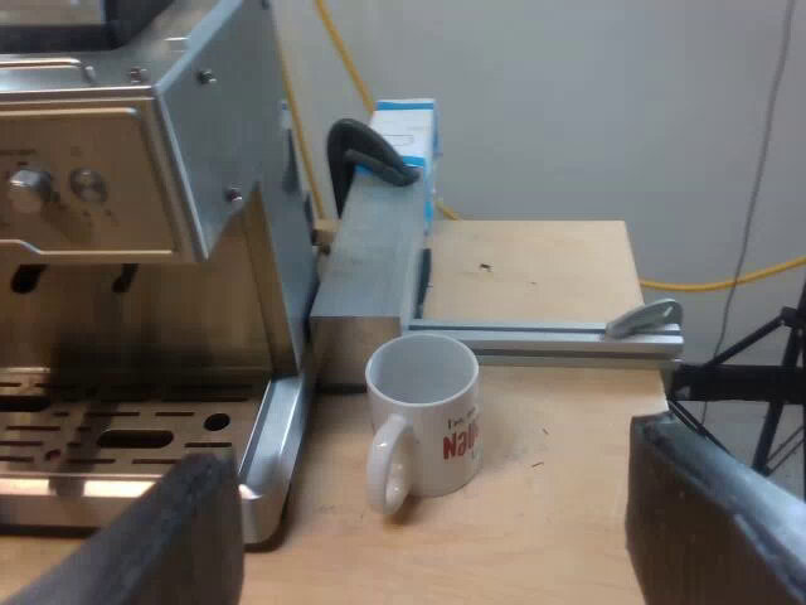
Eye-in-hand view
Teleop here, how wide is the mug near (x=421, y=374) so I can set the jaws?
0.077 m

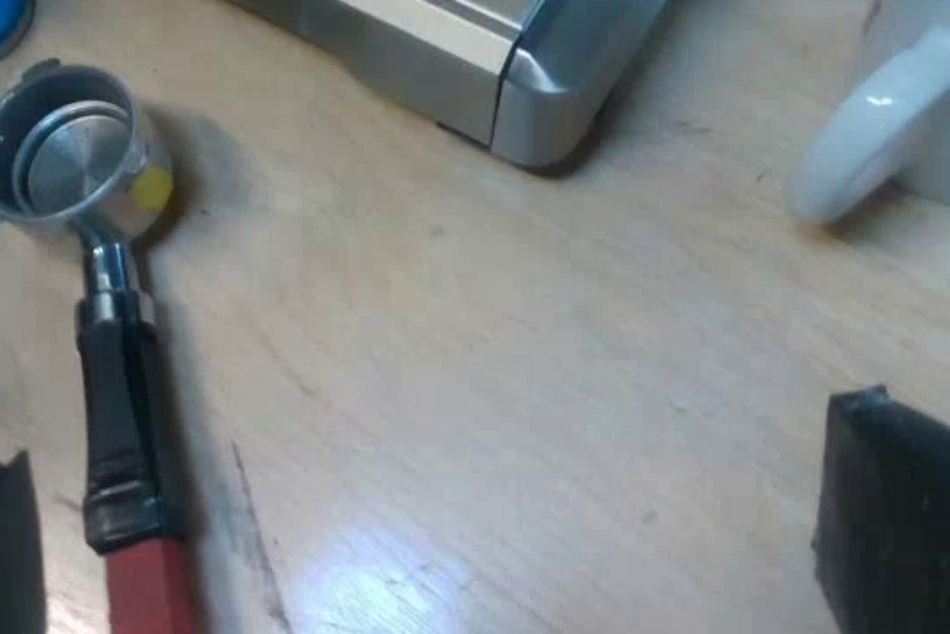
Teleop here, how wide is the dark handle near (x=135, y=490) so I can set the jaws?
0.028 m

